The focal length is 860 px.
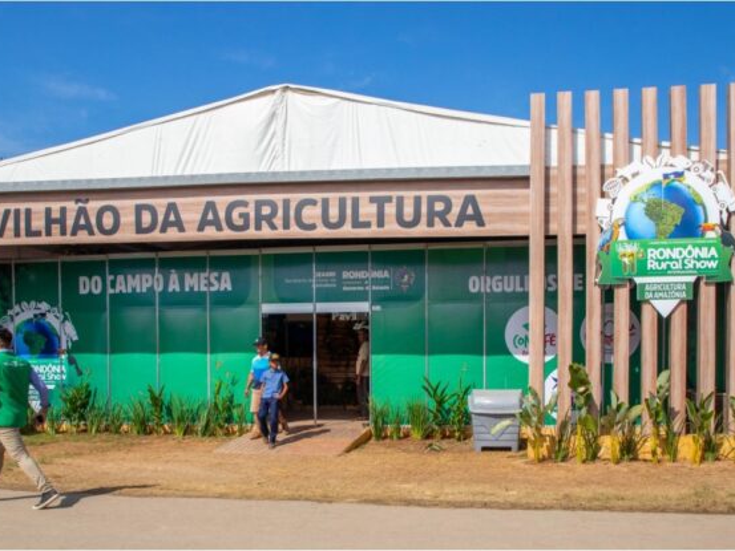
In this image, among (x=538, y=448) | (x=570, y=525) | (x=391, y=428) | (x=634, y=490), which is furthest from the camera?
(x=391, y=428)

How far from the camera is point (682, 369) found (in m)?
11.9

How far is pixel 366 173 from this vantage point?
519 inches

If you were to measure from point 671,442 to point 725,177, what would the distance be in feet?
12.5

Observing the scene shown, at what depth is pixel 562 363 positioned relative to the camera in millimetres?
12261

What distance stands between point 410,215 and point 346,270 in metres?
2.22

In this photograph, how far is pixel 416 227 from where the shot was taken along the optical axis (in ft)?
43.1

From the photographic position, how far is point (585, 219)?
12.5 meters

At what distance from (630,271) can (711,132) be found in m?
2.22

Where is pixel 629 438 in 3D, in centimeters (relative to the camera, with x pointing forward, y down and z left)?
(1142, 216, -346)

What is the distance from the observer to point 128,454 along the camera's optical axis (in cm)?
1252

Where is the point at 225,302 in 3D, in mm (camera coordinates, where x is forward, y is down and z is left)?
(15350, 473, 2531)

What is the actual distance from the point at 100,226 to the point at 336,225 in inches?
156

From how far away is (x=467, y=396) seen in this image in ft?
46.5

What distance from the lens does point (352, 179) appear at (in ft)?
43.5

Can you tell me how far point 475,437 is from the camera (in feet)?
40.6

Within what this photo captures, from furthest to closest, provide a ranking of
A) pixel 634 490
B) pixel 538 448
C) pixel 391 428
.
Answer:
pixel 391 428, pixel 538 448, pixel 634 490

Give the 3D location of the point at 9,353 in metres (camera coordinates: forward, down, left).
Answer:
(8.76, 0.80, 3.63)

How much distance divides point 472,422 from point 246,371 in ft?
14.8

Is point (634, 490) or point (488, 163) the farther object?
point (488, 163)

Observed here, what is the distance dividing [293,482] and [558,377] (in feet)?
14.0

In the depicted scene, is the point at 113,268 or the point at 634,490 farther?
the point at 113,268
